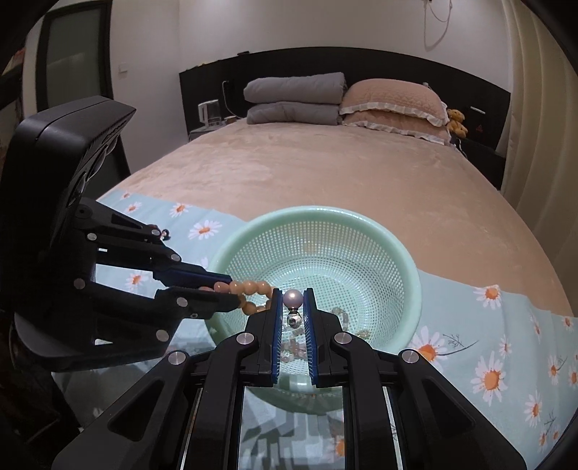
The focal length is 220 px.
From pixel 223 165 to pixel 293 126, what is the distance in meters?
0.641

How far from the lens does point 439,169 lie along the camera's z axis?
2.043 feet

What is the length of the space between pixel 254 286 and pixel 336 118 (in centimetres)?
129.6

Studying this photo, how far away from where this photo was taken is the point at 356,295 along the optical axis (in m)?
0.264

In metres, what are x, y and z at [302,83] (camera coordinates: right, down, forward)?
(0.088, -0.949, 1.101)

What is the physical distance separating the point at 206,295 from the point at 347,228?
0.189 m

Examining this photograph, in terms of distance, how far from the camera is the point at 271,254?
28.9cm

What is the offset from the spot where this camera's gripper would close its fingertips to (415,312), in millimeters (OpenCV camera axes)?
(106, 25, 29)

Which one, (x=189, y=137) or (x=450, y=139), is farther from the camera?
(x=189, y=137)

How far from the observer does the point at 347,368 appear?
6.7cm

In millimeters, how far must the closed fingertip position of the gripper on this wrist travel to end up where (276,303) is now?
23

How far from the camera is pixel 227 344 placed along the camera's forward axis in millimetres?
75

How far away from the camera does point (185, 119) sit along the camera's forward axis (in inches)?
77.11

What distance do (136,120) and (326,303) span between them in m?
2.142

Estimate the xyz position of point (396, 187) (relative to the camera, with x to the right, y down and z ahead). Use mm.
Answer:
(268, -131, 494)

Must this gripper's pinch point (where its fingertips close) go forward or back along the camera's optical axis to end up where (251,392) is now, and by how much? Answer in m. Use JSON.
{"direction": "forward", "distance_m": 0.051}

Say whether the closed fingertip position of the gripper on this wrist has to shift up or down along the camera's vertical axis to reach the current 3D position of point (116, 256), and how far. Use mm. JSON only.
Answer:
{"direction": "up", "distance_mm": 26}

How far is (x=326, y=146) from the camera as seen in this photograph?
2.514ft

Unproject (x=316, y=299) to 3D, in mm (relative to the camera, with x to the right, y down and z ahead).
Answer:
(35, 72, 266)

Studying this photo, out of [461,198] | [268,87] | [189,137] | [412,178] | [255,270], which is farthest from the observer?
[189,137]

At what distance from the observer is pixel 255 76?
1479 millimetres

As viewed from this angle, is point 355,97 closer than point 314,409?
No

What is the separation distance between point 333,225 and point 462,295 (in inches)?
8.51

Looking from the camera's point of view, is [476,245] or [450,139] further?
[450,139]

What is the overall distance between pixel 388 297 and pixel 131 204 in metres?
0.641

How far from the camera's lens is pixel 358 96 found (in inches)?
42.91

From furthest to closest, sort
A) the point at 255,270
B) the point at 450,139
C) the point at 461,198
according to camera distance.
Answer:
the point at 450,139 → the point at 461,198 → the point at 255,270
